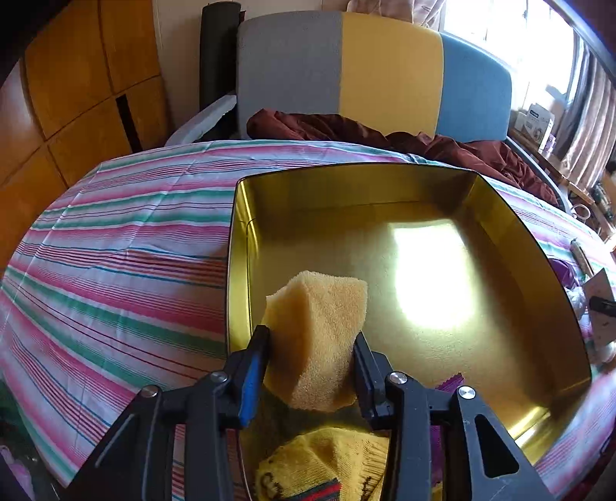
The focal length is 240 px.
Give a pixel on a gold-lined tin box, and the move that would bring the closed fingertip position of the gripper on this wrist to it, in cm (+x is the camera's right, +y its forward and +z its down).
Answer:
(501,247), offset (21.9, 6.7, -6.0)

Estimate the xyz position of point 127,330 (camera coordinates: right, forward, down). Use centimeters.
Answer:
(-16.1, 16.3, 5.4)

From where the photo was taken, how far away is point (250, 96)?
0.674 m

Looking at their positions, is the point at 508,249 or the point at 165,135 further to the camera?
the point at 165,135

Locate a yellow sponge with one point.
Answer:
[320,332]

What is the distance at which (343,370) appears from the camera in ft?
0.315

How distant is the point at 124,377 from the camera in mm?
138

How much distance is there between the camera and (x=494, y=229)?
0.204m

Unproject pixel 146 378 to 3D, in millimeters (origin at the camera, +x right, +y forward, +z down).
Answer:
(-126, 140, 86)

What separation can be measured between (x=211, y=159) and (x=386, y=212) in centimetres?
27.0

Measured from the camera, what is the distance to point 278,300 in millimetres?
113

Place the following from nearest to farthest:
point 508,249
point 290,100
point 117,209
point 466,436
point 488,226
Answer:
point 466,436, point 508,249, point 488,226, point 117,209, point 290,100

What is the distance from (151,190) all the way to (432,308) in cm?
38.3

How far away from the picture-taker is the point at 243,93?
663mm

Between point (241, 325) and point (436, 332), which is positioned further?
point (436, 332)

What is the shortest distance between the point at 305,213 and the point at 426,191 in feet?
0.467

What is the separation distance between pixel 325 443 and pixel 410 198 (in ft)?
0.815

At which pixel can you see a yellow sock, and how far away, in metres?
(327,466), 0.081 metres

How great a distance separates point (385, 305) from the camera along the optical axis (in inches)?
6.97

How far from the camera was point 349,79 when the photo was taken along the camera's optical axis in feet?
1.969
